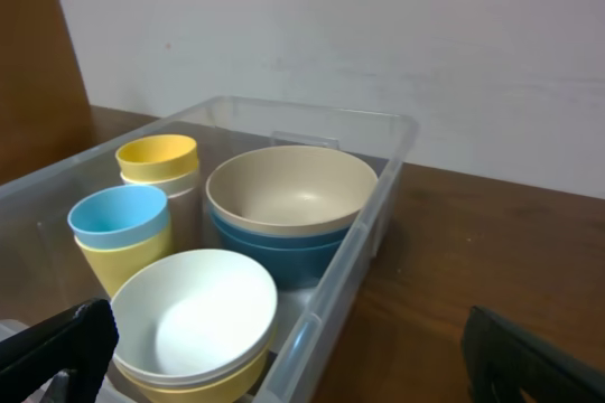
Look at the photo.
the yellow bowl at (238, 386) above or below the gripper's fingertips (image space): below
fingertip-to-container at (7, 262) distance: 28.4 centimeters
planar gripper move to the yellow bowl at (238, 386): left: 3.0 centimeters and down: 13.5 centimeters
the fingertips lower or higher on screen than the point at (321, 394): higher
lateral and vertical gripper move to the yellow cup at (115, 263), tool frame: left: 13.3 centimeters and down: 9.2 centimeters
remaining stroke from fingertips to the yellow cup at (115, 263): 16.5 centimeters
